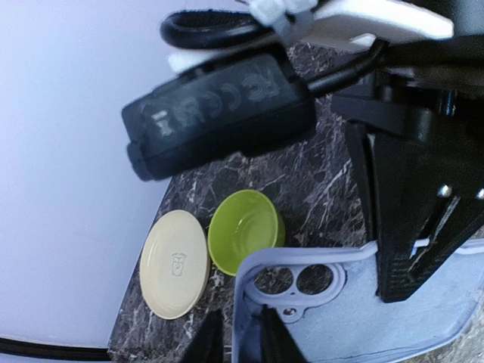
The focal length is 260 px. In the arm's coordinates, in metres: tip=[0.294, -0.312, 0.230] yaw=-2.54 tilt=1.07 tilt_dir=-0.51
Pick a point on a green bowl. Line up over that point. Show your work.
Green bowl: at (246, 224)
Spot straight below the gripper: (246, 319)
Error right in the image ≈ -0.151 m
Error up in the image ≈ 0.124 m
Image right, in the arm's axes = (cos(yaw), sin(yaw)) = (cos(-2.54), sin(-2.54)) = (-0.824, -0.566)
Image up, in the arm's axes = (-sin(yaw), cos(yaw)) = (0.566, -0.824)
Move = error right × image right + error up × image up = -0.151 × (-0.824, -0.566) + 0.124 × (0.566, -0.824) = (0.195, -0.017) m
New position = tip + move = (0.294, -0.312) + (0.195, -0.017) = (0.489, -0.329) m
Length of the move = √(0.195² + (-0.017)²) = 0.196 m
Already lined up (within 0.02 m)? 0.196 ≥ 0.02, so no
